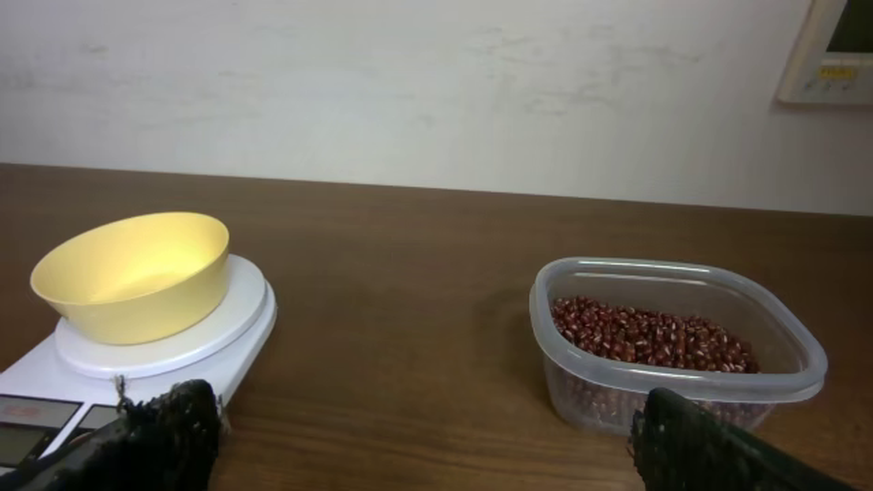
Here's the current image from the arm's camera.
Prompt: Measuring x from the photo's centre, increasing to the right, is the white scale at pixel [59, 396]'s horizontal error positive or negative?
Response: negative

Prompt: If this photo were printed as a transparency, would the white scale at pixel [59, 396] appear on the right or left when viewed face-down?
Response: right

